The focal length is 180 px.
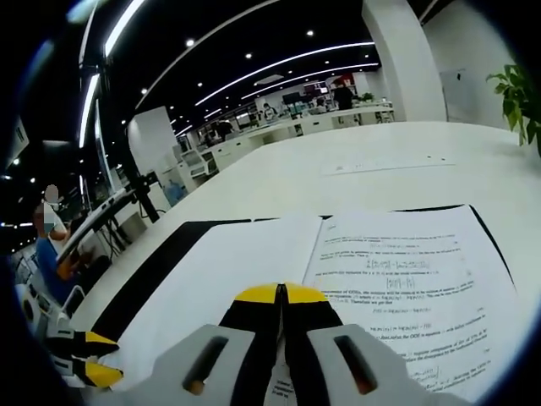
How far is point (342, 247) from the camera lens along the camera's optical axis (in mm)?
149

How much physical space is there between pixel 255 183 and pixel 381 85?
7.12 m

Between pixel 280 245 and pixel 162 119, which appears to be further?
pixel 162 119

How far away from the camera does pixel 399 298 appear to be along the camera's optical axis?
0.284 feet

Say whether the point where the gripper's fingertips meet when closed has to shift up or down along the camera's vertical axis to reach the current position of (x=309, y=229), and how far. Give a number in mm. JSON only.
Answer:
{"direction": "up", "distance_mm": 38}

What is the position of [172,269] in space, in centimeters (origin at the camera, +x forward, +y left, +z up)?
(21.3, 15.1, -8.9)

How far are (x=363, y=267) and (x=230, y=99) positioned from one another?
6.32 m

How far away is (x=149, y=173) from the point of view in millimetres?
3583

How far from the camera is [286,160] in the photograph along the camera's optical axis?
525 millimetres

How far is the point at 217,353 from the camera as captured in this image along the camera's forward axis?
0.04 meters

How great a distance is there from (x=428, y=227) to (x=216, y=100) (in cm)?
631.3

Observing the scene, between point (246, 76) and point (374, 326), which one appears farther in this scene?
point (246, 76)

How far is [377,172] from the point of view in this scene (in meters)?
0.27

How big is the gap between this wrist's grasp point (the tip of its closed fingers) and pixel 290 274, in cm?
2.0

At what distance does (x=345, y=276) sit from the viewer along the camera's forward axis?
0.12 m

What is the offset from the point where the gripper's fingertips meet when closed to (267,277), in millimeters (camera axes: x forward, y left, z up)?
(24, 13, 0)

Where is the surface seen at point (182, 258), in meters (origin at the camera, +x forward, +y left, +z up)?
(0.230, 0.141, -0.076)

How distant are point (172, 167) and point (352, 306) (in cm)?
435.6

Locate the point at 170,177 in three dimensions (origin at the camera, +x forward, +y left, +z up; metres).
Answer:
(3.776, 2.625, 0.736)

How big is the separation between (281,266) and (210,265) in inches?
3.66

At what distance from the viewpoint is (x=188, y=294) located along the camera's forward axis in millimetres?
158

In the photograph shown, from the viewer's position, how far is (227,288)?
15.2 centimetres

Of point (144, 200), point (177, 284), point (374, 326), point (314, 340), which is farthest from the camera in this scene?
point (144, 200)

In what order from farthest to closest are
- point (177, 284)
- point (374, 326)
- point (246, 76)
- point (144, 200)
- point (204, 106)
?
1. point (204, 106)
2. point (246, 76)
3. point (144, 200)
4. point (177, 284)
5. point (374, 326)

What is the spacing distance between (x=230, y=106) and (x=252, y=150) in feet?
12.95

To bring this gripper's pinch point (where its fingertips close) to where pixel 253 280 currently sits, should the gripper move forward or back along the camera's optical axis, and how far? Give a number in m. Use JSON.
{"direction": "forward", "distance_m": 0.027}

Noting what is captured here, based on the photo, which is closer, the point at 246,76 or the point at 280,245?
the point at 280,245
